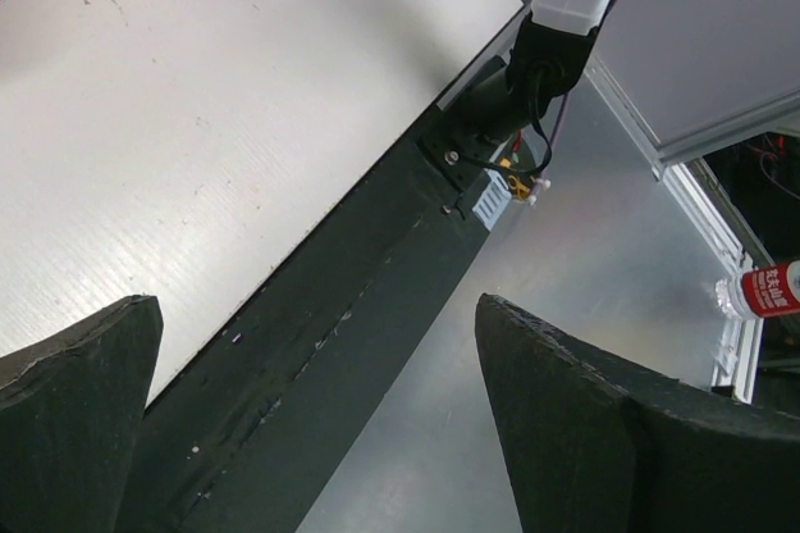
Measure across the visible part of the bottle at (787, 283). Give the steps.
Real size: about 6.1 cm
Edge pixels: (784, 264), (792, 312)
Apparent size = sqrt((792 - 784)^2 + (312 - 264)^2) = 49 px
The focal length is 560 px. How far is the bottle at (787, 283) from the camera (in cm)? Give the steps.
Distance from the camera = focal length * real size / apparent size = 560 * 6.1 / 49 = 69.7 cm
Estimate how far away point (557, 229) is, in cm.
61.8
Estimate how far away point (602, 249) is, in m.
0.65
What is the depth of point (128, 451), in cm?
12.8
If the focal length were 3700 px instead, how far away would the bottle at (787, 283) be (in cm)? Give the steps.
Distance from the camera = focal length * real size / apparent size = 3700 * 6.1 / 49 = 460.6 cm
